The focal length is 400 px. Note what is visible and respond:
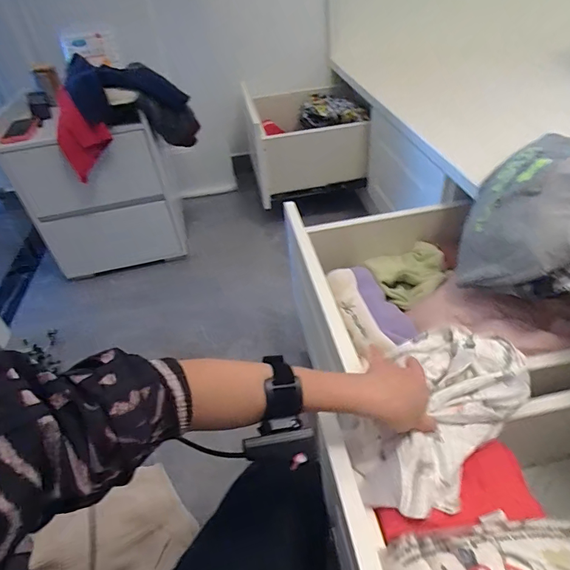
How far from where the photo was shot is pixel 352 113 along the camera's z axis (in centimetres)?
130.5

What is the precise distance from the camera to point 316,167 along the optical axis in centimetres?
133.6

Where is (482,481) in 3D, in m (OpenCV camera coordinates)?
(0.244, 0.242, 0.497)

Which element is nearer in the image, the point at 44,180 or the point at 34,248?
the point at 44,180

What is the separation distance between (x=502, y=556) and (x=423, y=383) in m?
0.17

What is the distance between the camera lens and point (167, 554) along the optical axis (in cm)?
68.1

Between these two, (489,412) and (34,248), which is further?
(34,248)

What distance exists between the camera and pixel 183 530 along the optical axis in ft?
2.36

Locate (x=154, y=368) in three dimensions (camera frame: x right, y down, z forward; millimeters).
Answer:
(-111, 71, 344)

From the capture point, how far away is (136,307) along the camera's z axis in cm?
123.7

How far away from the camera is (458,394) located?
490 millimetres

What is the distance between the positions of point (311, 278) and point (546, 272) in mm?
500

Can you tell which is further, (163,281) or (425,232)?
(163,281)

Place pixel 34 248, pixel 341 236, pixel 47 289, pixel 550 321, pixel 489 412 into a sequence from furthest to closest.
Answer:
pixel 34 248 > pixel 47 289 > pixel 341 236 > pixel 550 321 > pixel 489 412

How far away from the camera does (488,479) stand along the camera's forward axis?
1.640 ft

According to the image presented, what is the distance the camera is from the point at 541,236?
0.58 m

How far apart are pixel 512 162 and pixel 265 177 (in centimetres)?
78.7

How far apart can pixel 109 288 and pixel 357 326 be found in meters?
0.91

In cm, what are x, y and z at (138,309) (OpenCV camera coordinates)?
(-44.7, 7.3, 123.6)

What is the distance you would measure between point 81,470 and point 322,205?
1.35 m

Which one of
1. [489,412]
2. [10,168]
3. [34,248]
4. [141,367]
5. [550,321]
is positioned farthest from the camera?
[34,248]

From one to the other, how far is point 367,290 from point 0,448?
2.092 feet

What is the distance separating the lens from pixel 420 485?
433 millimetres
